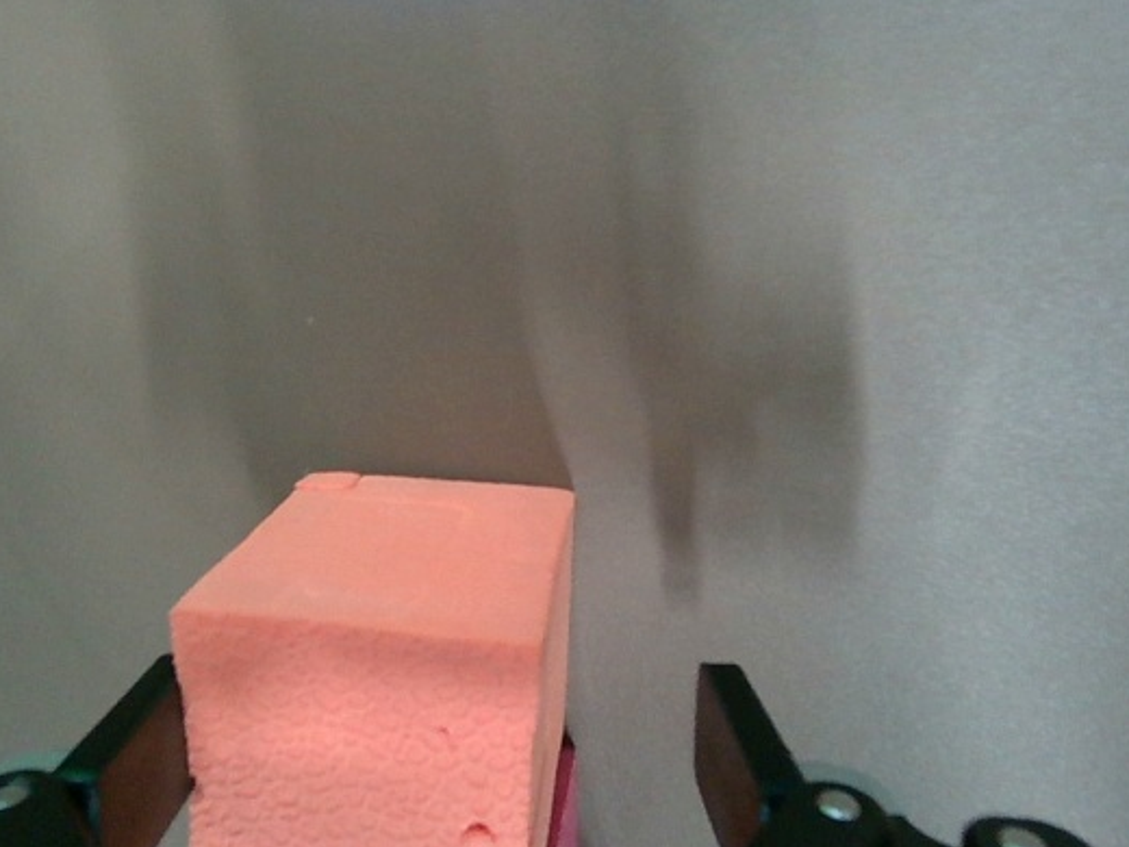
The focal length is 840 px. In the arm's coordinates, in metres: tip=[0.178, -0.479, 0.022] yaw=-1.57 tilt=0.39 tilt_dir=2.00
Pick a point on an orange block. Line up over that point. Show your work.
Orange block: pixel (372, 650)
Going straight down, the gripper lands at: (453, 705)
Gap right in the picture: about 0.002 m
Gap up in the picture: about 0.031 m
Picture right, in the arm's axes = (cos(yaw), sin(yaw)) = (cos(-1.57), sin(-1.57)) = (0.001, -1.000)
Picture up, in the arm's axes = (-sin(yaw), cos(yaw)) = (1.000, 0.001)
Move = gap right * picture right + gap up * picture up = 0.002 * (0.001, -1.000) + 0.031 * (1.000, 0.001) = (0.031, -0.002) m
Goal = tip + move = (0.178, -0.479) + (0.031, -0.002) = (0.209, -0.481) m
Distance to move = sqrt(0.031^2 + (-0.002)^2) = 0.031 m
Already lined up (within 0.02 m)? 0.031 >= 0.02, so no
